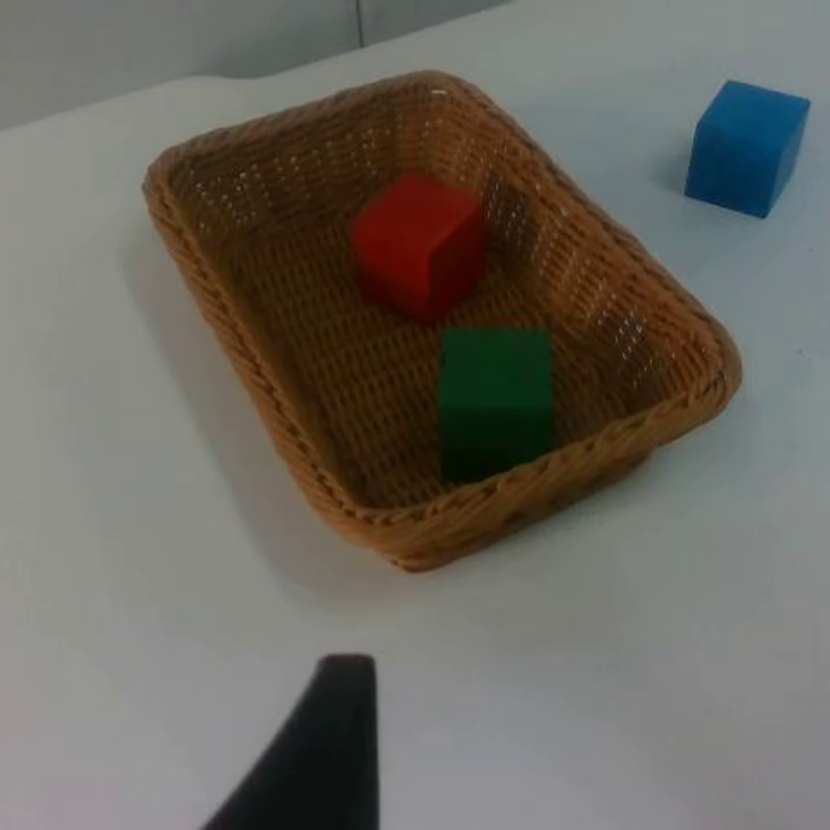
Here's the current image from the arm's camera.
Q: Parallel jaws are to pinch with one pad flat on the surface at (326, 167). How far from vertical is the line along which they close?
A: 76 degrees.
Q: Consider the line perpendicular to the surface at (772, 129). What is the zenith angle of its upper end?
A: 2 degrees.
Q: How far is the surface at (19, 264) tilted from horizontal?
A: 0 degrees.
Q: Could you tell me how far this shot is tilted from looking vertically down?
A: 41 degrees.
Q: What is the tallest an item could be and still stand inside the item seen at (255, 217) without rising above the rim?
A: 56mm.
